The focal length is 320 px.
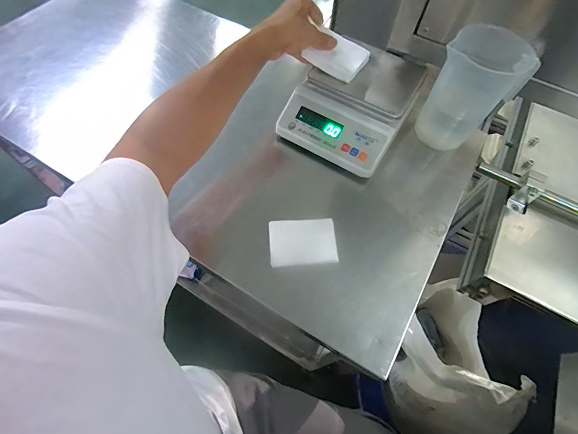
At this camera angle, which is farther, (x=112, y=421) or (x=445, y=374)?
(x=445, y=374)

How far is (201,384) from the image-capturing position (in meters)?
0.56

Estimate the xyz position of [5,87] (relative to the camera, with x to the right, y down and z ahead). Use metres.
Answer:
(-0.535, -0.245, 0.608)

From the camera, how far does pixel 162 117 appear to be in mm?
386

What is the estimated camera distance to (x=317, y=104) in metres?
0.56

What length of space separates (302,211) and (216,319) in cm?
77.5

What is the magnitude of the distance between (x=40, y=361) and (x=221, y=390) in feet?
1.46

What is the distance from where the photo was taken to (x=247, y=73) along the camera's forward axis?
44.0 cm

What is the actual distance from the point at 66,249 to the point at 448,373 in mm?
680

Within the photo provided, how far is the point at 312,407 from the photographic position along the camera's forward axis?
0.62 metres

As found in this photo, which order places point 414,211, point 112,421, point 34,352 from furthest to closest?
1. point 414,211
2. point 112,421
3. point 34,352

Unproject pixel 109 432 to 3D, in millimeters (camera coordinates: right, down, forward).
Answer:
(-103, 124, 185)

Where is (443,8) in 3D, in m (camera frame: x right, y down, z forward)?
(0.246, -0.332, 0.512)

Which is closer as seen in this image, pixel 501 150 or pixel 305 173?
pixel 305 173

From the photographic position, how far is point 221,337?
1214 millimetres

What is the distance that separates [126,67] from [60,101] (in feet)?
0.69

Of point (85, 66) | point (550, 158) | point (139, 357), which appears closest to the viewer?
point (139, 357)

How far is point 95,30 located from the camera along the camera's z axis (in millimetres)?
693

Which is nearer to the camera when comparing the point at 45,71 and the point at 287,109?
the point at 287,109

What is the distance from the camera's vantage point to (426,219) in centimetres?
51.6

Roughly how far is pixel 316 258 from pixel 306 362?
0.58m

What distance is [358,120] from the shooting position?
21.11 inches

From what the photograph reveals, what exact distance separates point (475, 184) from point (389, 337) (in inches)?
20.79
